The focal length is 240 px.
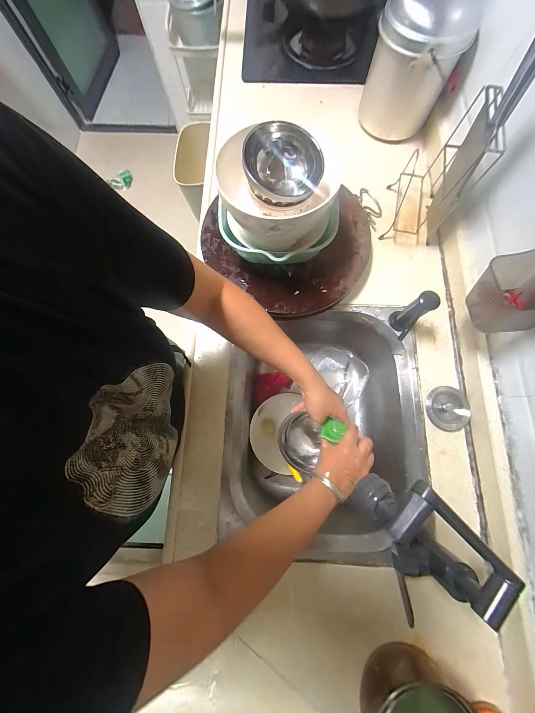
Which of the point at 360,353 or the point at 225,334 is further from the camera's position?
the point at 360,353

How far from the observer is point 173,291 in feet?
0.879

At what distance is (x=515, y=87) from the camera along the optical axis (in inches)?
13.99

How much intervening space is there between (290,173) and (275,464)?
62.2cm

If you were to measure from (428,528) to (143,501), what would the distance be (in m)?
0.478

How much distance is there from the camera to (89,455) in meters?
0.207

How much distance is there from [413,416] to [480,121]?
588 millimetres

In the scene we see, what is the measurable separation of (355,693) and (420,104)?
1183mm

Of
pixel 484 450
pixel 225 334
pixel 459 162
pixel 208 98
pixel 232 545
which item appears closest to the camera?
pixel 232 545

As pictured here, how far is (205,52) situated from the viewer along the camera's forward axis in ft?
3.863

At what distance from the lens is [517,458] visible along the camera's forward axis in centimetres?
41.7

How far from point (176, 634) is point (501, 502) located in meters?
0.532

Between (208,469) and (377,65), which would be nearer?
(208,469)

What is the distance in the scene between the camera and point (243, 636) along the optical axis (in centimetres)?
41.0

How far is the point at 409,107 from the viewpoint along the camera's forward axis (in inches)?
23.33

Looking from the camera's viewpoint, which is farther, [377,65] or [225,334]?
[377,65]

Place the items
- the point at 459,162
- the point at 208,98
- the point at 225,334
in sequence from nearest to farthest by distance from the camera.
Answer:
the point at 225,334 < the point at 459,162 < the point at 208,98

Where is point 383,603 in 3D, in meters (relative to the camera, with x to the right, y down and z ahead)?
(0.199, 0.422, 0.415)

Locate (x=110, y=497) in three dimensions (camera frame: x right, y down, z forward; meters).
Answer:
(-0.136, 0.122, 0.210)

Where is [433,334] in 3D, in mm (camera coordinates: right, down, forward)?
(362, -48, 530)

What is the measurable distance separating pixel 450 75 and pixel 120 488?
1005mm

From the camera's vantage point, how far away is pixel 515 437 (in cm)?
42.4

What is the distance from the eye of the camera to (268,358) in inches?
15.11
